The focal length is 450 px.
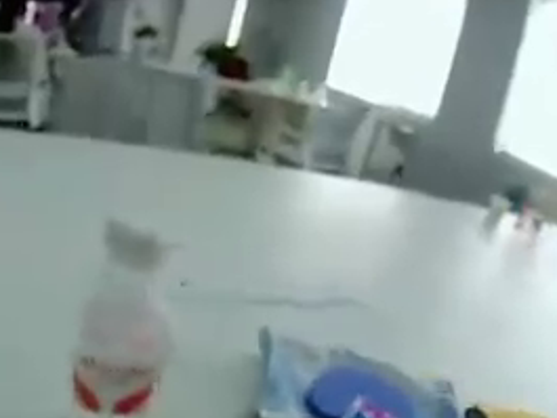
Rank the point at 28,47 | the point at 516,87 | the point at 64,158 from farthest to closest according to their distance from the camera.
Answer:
the point at 516,87
the point at 28,47
the point at 64,158

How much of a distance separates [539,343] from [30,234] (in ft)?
2.52

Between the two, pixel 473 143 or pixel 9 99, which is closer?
pixel 9 99

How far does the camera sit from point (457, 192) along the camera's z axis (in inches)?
113.23

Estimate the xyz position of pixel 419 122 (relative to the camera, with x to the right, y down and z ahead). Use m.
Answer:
(1.087, -0.650, 3.254)

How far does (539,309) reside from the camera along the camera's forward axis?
2.453 feet

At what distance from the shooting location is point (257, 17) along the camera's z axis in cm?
583.3

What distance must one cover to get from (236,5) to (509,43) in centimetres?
369.4

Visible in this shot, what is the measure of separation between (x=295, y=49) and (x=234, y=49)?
1688mm

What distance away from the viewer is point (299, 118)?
3.22 meters

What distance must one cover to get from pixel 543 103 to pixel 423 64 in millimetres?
1179

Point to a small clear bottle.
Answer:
[120,345]

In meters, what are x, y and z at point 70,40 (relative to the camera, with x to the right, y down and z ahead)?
(-1.329, -1.136, 2.569)

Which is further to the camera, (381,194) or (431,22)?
(431,22)

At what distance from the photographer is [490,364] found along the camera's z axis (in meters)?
0.52

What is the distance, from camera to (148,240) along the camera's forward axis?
0.670 feet

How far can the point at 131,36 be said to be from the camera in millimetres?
2387

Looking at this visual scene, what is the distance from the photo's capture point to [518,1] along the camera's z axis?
2436 millimetres
